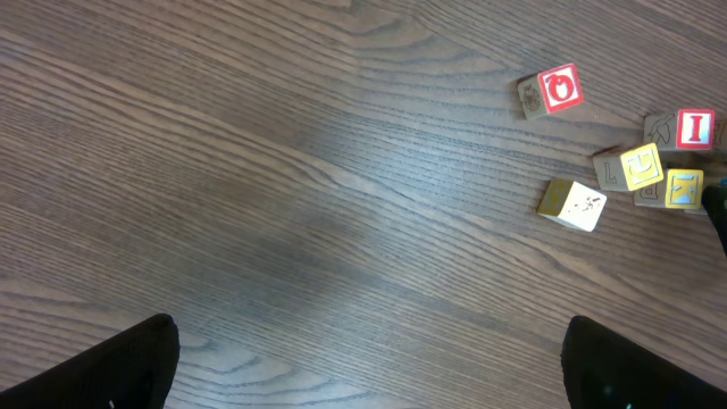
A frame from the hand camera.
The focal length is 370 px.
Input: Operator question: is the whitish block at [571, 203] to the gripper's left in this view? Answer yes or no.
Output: no
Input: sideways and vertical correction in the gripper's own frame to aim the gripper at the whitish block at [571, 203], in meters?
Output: 0.154 meters to the right, 0.046 meters down
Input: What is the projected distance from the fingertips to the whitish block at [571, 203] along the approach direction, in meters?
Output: 0.175 meters
